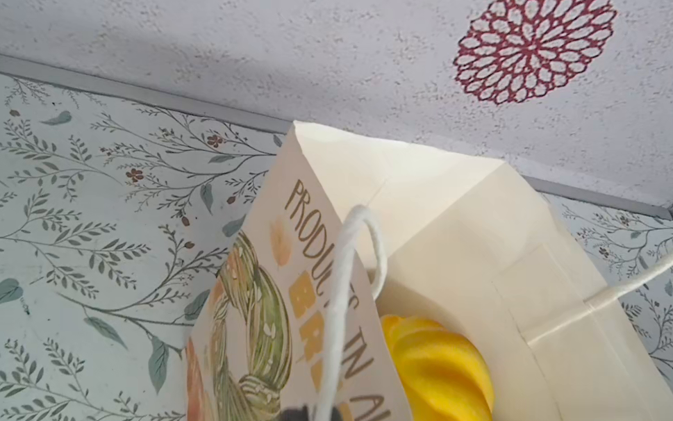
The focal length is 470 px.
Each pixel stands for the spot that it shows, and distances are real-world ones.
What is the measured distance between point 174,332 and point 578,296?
0.994ft

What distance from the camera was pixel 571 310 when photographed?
0.226m

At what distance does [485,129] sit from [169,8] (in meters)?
0.427

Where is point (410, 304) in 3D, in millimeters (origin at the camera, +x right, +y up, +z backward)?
(41, -50, -276)

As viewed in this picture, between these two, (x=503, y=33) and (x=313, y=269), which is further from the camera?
(x=503, y=33)

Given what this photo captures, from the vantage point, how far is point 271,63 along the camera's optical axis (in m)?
0.515

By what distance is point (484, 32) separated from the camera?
510 millimetres

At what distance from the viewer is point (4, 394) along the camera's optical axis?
325mm

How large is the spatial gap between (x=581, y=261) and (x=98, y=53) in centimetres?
48.5

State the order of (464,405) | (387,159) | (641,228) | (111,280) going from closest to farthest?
(387,159)
(464,405)
(111,280)
(641,228)

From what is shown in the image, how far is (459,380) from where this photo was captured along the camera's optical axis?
23.7 cm

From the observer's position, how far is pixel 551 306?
232 mm

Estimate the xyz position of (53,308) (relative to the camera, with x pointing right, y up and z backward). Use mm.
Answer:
(-223, -71, -362)

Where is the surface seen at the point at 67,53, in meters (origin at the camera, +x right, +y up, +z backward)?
(-0.293, 0.159, -0.475)

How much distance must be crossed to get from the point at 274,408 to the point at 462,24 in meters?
0.430

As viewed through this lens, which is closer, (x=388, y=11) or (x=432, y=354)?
(x=432, y=354)

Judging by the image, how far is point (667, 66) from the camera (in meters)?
0.572

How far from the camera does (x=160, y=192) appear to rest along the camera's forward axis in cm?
44.4

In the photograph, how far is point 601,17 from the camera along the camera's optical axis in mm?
506

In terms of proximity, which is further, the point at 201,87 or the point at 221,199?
the point at 201,87

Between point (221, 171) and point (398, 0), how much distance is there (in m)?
0.246

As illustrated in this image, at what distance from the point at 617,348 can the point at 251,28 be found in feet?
1.344

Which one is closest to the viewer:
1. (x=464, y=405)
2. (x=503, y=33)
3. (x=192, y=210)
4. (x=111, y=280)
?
(x=464, y=405)
